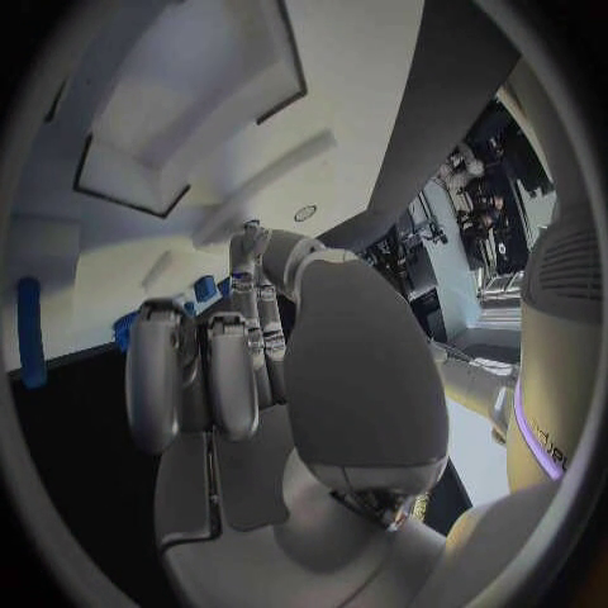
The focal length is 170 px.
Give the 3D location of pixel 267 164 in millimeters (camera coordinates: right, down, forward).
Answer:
(-18, -62, 82)

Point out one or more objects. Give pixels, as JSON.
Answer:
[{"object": "board", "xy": [139, 139]}]

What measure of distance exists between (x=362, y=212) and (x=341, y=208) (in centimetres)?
7.7

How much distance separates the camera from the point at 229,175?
0.250 feet

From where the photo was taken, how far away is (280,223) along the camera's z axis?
0.480 feet

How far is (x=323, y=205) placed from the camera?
0.521 ft

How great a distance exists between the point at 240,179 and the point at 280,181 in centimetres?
2.6

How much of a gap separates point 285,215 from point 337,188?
0.174 ft

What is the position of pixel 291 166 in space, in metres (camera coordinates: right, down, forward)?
(-0.005, -0.064, 0.088)

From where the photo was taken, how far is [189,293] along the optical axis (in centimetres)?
17.8

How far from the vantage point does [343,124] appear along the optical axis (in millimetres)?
77

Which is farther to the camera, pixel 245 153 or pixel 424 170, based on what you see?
pixel 424 170

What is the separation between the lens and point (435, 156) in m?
0.143

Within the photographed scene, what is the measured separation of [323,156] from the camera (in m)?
0.093

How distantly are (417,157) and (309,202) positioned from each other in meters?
0.138

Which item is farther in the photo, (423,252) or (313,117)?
(423,252)

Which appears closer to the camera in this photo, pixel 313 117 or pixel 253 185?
pixel 313 117

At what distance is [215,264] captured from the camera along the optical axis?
0.155m
